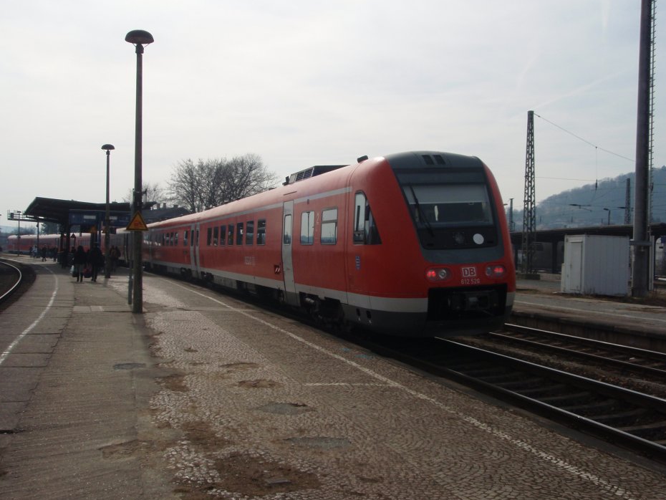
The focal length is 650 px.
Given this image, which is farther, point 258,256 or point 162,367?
point 258,256

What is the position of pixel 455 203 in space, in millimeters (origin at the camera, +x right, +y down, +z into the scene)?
(1813, -694, 9640)

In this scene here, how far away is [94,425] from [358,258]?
517 cm

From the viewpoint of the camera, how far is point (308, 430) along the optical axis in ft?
19.1

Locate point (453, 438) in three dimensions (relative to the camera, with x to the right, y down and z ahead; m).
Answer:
(1.05, 1.63, 5.68)

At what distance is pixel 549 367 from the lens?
31.9 ft

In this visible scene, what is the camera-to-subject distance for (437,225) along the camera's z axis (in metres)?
9.32

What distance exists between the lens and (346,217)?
1073 centimetres

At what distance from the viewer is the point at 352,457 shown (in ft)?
16.8

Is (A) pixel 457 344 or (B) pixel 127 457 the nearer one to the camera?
(B) pixel 127 457

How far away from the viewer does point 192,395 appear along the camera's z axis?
281 inches

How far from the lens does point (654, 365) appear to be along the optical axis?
9903 mm

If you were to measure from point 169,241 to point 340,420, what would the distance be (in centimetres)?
2702

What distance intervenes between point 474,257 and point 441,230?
0.60 m

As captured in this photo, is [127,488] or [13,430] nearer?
[127,488]

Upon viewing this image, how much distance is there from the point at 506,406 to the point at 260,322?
24.5 feet

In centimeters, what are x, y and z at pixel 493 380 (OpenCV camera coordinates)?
(208, 169, 847)

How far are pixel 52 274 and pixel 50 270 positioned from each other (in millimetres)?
6576

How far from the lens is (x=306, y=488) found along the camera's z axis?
14.6 ft

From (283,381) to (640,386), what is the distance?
4541mm

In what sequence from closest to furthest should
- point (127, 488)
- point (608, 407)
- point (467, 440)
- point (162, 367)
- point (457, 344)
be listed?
point (127, 488) → point (467, 440) → point (608, 407) → point (162, 367) → point (457, 344)

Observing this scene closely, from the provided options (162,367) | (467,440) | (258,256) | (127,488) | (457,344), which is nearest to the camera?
(127,488)

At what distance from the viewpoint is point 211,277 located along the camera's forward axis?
23414 mm
